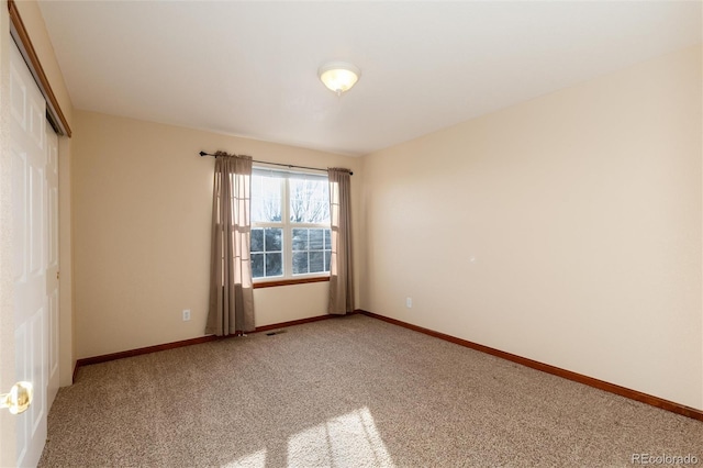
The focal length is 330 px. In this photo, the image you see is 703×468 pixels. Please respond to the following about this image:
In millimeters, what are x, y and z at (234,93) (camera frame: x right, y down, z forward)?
(-995, -1192, 2818)

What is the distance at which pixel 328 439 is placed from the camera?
1.96 m

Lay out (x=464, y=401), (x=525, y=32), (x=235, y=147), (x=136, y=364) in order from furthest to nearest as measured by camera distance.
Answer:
(x=235, y=147) > (x=136, y=364) > (x=464, y=401) > (x=525, y=32)

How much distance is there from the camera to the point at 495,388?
258cm

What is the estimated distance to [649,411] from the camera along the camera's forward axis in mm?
2219

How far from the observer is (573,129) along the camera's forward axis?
2.71 metres

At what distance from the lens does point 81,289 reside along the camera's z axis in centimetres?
311

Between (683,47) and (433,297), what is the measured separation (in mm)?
2915

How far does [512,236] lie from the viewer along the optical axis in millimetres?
3146

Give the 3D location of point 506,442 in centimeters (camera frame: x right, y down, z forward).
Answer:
(89, 120, 191)

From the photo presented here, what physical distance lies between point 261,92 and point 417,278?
2722mm

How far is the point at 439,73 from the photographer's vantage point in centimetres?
249

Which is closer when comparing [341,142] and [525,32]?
[525,32]

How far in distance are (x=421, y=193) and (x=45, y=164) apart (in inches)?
135

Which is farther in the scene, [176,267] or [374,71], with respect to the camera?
[176,267]

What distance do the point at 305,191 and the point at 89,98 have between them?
2469 millimetres

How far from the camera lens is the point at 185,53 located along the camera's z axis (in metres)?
2.21

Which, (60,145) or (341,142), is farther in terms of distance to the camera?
(341,142)

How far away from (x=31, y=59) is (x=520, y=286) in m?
3.70

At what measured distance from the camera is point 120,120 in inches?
130

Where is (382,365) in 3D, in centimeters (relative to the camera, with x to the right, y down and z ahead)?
(29, 121, 306)

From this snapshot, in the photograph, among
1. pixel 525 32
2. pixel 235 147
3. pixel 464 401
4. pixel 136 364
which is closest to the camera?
pixel 525 32

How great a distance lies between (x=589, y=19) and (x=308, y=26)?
162 centimetres
